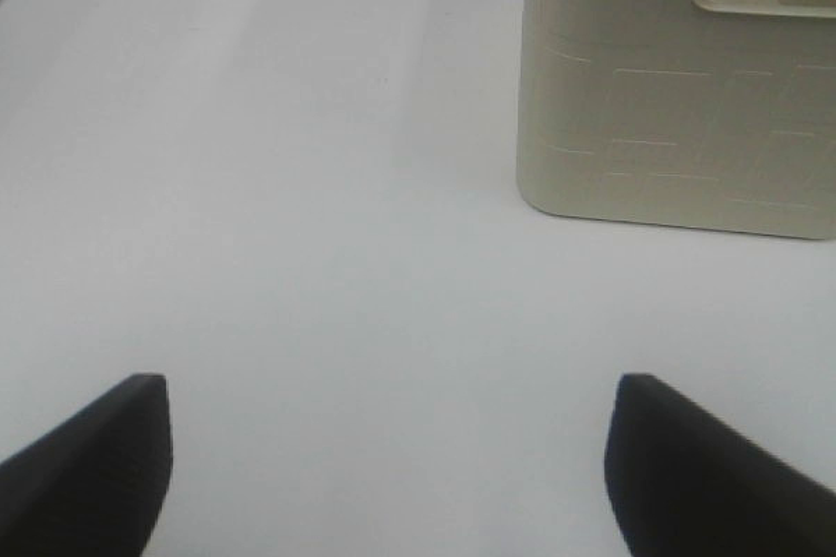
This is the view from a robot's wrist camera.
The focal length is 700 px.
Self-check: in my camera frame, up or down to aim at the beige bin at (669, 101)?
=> Up.
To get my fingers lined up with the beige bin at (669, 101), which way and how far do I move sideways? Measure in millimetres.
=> Right: 153 mm.
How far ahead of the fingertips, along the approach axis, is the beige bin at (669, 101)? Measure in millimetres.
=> 269 mm.
